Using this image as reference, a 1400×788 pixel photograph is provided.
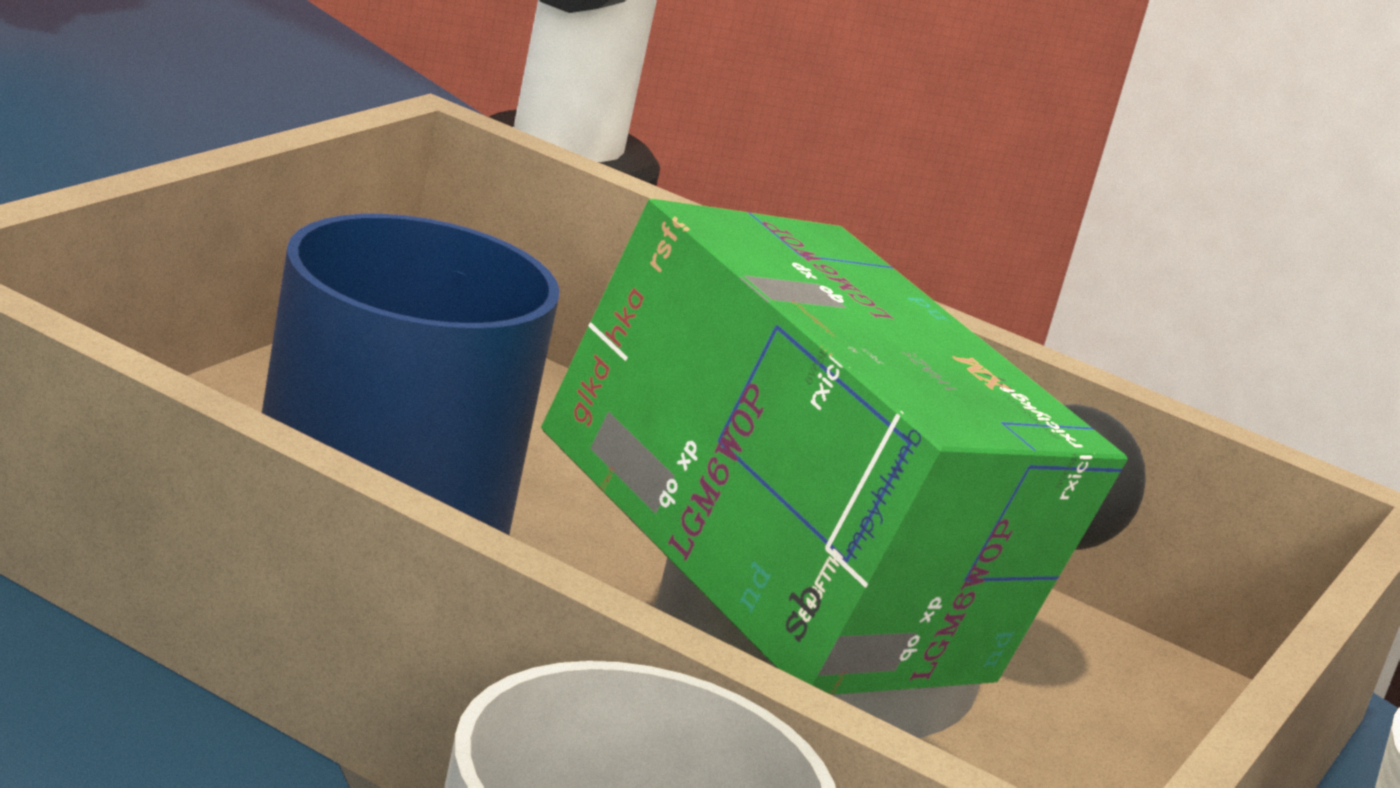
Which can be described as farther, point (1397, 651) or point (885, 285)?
point (1397, 651)

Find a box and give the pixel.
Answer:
[826,450]

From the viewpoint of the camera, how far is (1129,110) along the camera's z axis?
110.57 inches

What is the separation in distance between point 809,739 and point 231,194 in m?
0.318

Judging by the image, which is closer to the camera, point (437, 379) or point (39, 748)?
point (39, 748)

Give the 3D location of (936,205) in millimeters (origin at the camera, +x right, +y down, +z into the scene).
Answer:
(308, -245, 3028)

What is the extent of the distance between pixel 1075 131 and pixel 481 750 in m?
2.619

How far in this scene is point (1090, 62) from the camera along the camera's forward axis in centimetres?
297.1

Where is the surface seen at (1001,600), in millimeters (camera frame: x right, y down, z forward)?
(75, 51, 580)

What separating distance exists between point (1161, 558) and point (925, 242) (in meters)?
2.335

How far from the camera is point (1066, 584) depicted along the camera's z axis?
2.464 feet

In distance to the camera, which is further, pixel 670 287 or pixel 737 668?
pixel 670 287

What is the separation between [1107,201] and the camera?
285.0cm

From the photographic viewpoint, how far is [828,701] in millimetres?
520

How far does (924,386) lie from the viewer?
557mm

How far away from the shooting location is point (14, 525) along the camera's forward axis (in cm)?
62.5

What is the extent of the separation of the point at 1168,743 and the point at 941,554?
16.6cm

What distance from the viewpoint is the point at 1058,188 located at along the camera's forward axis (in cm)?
304.3
